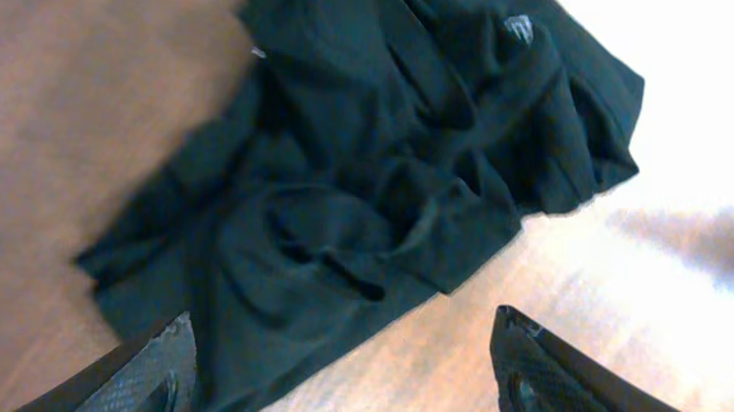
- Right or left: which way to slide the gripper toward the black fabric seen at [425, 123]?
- Right.
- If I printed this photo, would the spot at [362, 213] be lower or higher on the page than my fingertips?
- Higher.
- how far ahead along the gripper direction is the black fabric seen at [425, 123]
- About 6.7 inches.
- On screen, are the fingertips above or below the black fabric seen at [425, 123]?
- Below.
